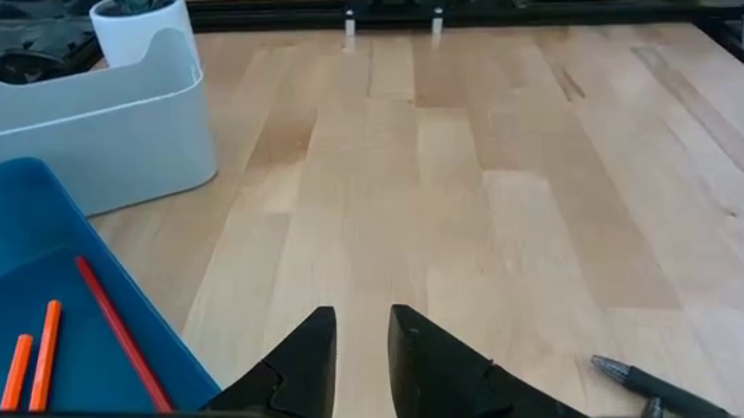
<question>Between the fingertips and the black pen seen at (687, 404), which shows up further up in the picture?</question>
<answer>the fingertips</answer>
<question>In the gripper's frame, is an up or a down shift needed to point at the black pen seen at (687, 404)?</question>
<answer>down</answer>
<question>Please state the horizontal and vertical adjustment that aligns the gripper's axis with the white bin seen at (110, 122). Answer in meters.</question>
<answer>0.148 meters to the left / 0.034 meters up</answer>
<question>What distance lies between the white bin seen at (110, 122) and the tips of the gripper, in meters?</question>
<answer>roughly 0.255 meters</answer>
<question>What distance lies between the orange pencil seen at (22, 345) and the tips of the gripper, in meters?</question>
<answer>roughly 0.224 meters</answer>
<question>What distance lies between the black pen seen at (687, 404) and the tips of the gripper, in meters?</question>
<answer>roughly 0.195 meters</answer>
